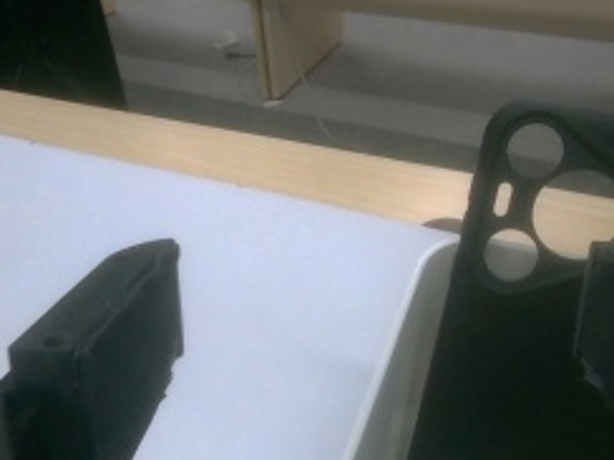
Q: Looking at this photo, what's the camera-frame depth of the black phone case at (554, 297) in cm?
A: 17.9 cm.
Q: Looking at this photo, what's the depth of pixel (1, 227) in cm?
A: 38.0 cm.
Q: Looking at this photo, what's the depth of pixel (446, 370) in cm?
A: 19.5 cm.
